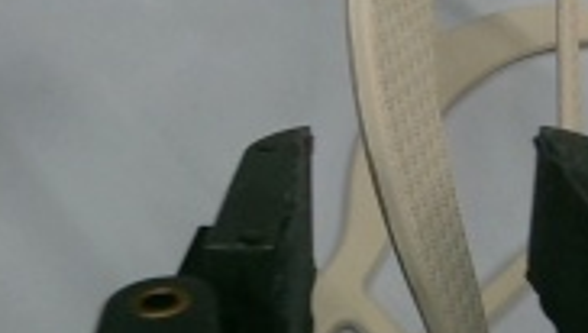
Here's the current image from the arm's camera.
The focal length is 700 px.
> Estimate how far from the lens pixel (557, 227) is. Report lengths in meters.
It's 0.088 meters away.
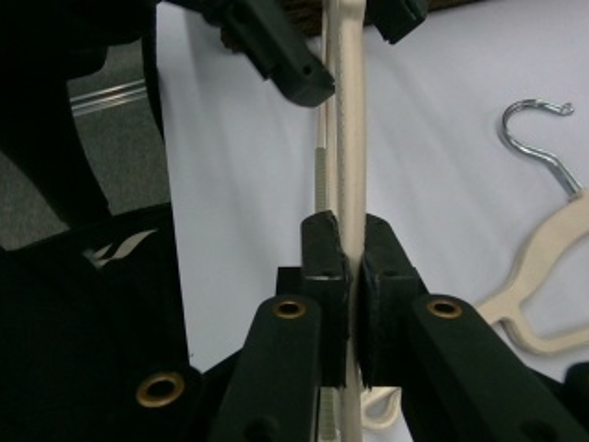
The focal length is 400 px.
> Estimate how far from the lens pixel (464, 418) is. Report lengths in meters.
It's 0.051 meters away.
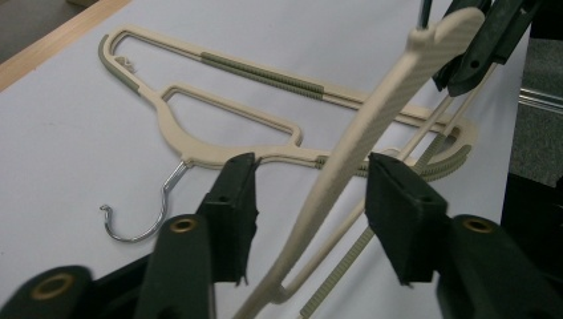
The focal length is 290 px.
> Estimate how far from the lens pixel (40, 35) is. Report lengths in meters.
It's 1.468 meters away.
